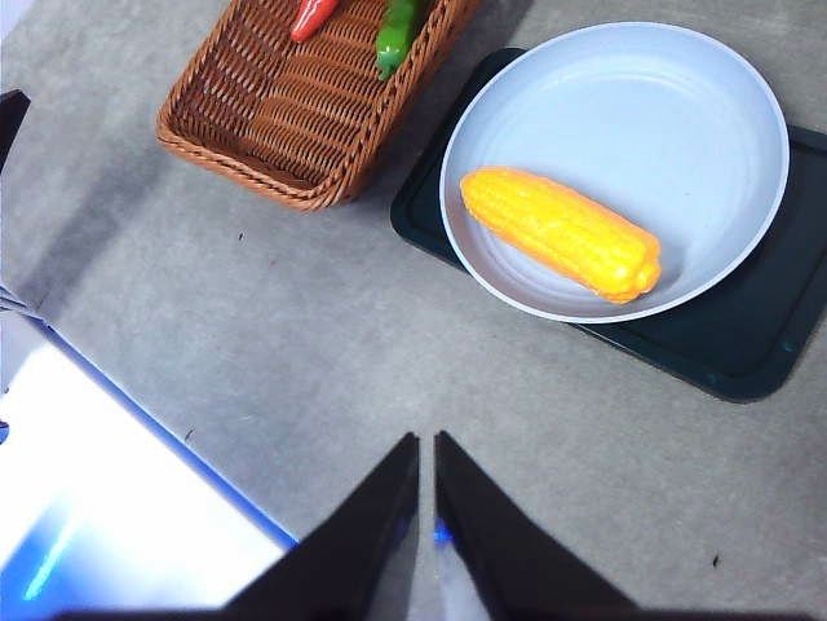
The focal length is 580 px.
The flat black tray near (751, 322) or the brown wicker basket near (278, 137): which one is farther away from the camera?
the brown wicker basket
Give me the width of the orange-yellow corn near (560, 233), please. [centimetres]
4.4 centimetres
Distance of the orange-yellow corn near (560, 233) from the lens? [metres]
0.322 metres
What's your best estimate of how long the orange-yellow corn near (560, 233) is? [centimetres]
13.2 centimetres
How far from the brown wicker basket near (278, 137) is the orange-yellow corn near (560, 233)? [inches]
10.4 inches
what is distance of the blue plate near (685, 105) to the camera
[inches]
14.4 inches
